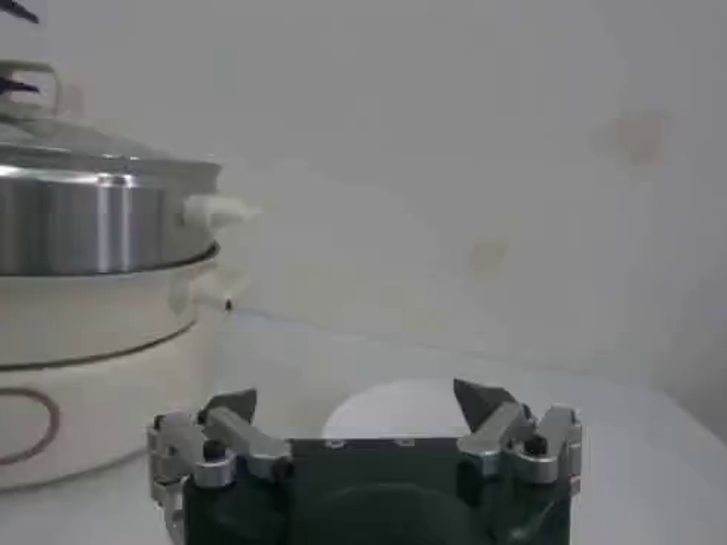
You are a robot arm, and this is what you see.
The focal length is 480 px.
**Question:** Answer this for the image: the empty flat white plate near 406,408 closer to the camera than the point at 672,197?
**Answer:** Yep

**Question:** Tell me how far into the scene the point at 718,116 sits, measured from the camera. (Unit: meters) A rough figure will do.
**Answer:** Roughly 0.60 meters.

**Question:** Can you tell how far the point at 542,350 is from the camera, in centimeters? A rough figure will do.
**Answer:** 68 centimeters or so.

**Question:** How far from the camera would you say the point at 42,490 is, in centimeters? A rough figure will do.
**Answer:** Roughly 30 centimeters.

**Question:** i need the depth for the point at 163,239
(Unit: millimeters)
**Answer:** Roughly 323 millimeters.

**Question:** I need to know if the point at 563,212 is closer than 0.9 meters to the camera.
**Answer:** Yep

